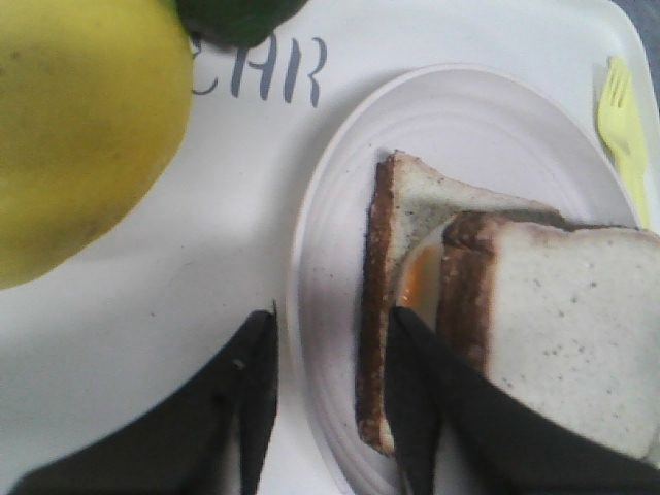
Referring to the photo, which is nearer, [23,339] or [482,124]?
[23,339]

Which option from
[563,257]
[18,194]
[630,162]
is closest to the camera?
[18,194]

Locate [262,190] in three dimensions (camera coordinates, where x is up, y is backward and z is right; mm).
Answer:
(13, -191, -26)

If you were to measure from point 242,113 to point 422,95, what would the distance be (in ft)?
0.281

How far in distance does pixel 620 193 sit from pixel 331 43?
0.173 meters

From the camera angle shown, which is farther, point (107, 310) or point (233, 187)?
point (233, 187)

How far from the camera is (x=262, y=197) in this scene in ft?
0.627

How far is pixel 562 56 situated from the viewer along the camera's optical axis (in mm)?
305

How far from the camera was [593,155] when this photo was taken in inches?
10.57

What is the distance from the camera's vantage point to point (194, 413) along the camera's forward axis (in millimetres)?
74

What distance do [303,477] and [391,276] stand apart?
0.077m

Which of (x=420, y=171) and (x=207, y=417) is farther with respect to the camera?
(x=420, y=171)

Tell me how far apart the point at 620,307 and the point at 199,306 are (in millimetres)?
163

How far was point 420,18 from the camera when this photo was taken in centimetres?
25.0

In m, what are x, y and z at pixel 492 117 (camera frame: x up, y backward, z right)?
(0.054, -0.255, 0.081)

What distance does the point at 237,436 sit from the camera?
0.078 metres

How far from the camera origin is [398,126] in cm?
23.1

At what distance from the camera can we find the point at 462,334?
15.6cm

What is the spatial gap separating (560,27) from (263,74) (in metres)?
0.206

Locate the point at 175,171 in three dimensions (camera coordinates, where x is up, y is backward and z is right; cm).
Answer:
(1.8, -17.5, -5.4)

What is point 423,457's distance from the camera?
89 mm

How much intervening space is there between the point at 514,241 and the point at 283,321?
3.36 inches

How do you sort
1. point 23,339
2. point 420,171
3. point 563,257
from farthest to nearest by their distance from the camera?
point 420,171 > point 563,257 > point 23,339
